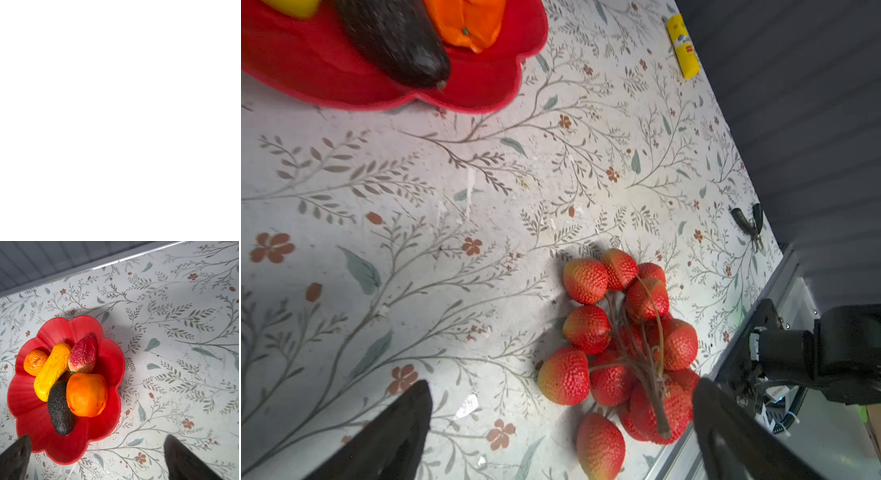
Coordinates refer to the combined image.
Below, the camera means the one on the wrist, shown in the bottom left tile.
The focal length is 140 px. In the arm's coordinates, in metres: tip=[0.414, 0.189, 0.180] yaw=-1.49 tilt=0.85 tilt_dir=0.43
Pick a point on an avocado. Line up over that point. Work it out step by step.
Avocado: at (59, 408)
Going straight down, the gripper lands at: (135, 425)
Gap right in the image ~ -0.120 m
Gap up in the image ~ 0.027 m
Image right, in the arm's axes = (cos(yaw), sin(yaw)) = (cos(-1.49), sin(-1.49)) = (0.081, -0.997)
Image up, in the arm's axes = (-sin(yaw), cos(yaw)) = (0.997, 0.081)
Move = gap right * image right + gap up * image up = -0.120 * (0.081, -0.997) + 0.027 * (0.997, 0.081) = (0.017, 0.122) m
Goal = tip + move = (0.414, 0.189) + (0.017, 0.122) = (0.431, 0.311) m
Length of the move = sqrt(0.017**2 + 0.122**2) = 0.123 m
Lined up already (within 0.02 m)? 0.123 >= 0.02, so no
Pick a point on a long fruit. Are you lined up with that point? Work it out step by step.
Long fruit: at (52, 372)
Going straight down, the gripper lands at: (135, 425)
Gap right in the image ~ -0.146 m
Gap up in the image ~ 0.089 m
Image right, in the arm's axes = (cos(yaw), sin(yaw)) = (cos(-1.49), sin(-1.49)) = (0.081, -0.997)
Image up, in the arm's axes = (-sin(yaw), cos(yaw)) = (0.997, 0.081)
Move = gap right * image right + gap up * image up = -0.146 * (0.081, -0.997) + 0.089 * (0.997, 0.081) = (0.077, 0.153) m
Goal = tip + move = (0.414, 0.189) + (0.077, 0.153) = (0.491, 0.342) m
Length of the move = sqrt(0.077**2 + 0.153**2) = 0.171 m
Lined up (within 0.02 m)? 0.171 >= 0.02, so no
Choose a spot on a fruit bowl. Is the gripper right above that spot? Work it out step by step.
Fruit bowl: at (110, 362)
Going straight down, the gripper lands at: (135, 425)
Gap right in the image ~ -0.031 m
Gap up in the image ~ 0.101 m
Image right, in the arm's axes = (cos(yaw), sin(yaw)) = (cos(-1.49), sin(-1.49)) = (0.081, -0.997)
Image up, in the arm's axes = (-sin(yaw), cos(yaw)) = (0.997, 0.081)
Move = gap right * image right + gap up * image up = -0.031 * (0.081, -0.997) + 0.101 * (0.997, 0.081) = (0.098, 0.039) m
Goal = tip + move = (0.414, 0.189) + (0.098, 0.039) = (0.512, 0.228) m
Length of the move = sqrt(0.098**2 + 0.039**2) = 0.105 m
Lined up (within 0.02 m)? 0.105 >= 0.02, so no
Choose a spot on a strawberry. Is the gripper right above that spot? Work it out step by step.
Strawberry: at (83, 354)
Going straight down, the gripper lands at: (135, 425)
Gap right in the image ~ -0.075 m
Gap up in the image ~ 0.112 m
Image right, in the arm's axes = (cos(yaw), sin(yaw)) = (cos(-1.49), sin(-1.49)) = (0.081, -0.997)
Image up, in the arm's axes = (-sin(yaw), cos(yaw)) = (0.997, 0.081)
Move = gap right * image right + gap up * image up = -0.075 * (0.081, -0.997) + 0.112 * (0.997, 0.081) = (0.106, 0.084) m
Goal = tip + move = (0.414, 0.189) + (0.106, 0.084) = (0.520, 0.273) m
Length of the move = sqrt(0.106**2 + 0.084**2) = 0.135 m
Lined up (within 0.02 m)? 0.135 >= 0.02, so no
